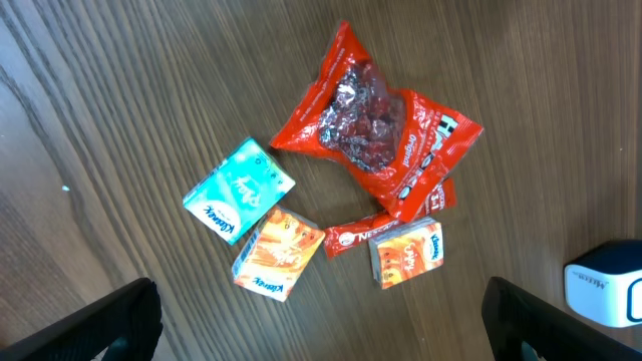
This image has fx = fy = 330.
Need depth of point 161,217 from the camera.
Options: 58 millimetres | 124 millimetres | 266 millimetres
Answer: 266 millimetres
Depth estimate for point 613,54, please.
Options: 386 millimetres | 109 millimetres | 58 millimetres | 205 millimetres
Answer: 386 millimetres
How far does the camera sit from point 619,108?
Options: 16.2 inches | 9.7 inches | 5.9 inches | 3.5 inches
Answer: 16.2 inches
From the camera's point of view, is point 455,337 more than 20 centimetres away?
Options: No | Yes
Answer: Yes
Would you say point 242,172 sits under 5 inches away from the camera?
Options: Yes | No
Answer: No
